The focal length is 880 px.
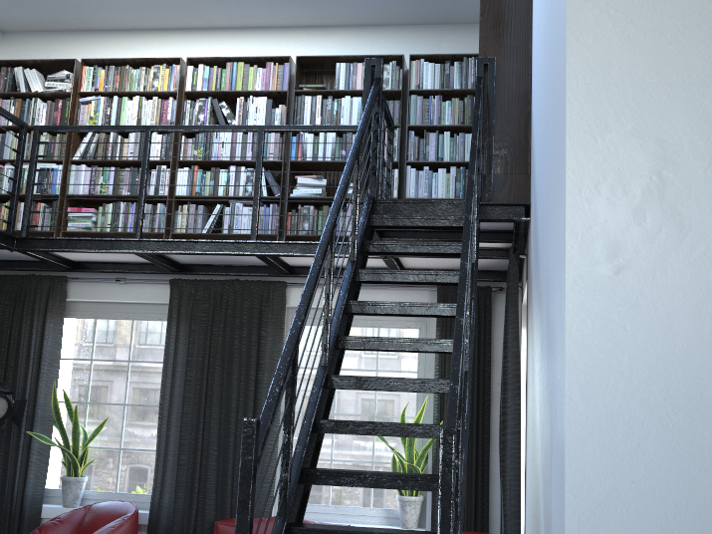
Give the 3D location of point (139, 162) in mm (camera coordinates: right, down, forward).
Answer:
(-1715, -828, 7028)

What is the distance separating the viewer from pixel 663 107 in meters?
2.05

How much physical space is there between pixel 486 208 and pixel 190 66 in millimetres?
3400

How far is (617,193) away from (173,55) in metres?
6.01

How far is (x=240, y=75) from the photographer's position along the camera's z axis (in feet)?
22.9

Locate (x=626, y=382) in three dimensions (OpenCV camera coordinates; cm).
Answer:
(60, 25, 195)

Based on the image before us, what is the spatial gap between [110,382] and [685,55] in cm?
596

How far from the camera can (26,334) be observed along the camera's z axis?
7.04 meters

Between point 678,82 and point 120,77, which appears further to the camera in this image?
point 120,77

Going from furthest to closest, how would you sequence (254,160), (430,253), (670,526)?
(254,160) → (430,253) → (670,526)

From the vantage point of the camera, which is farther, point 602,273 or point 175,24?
point 175,24

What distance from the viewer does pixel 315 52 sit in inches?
284

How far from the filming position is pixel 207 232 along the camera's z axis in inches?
269

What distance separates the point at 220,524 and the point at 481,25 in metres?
3.83

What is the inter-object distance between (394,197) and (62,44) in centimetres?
330

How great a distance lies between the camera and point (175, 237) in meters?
6.92

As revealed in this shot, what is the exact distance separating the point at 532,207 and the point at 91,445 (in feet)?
14.3

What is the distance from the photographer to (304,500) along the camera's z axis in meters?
3.21

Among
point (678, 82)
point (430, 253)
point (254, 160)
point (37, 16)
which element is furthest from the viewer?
point (37, 16)

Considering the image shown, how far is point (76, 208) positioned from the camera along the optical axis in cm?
700

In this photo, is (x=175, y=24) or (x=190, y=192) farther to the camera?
(x=175, y=24)

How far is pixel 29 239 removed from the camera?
6.30m

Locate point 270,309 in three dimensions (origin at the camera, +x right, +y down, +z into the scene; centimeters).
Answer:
(-65, 32, 677)
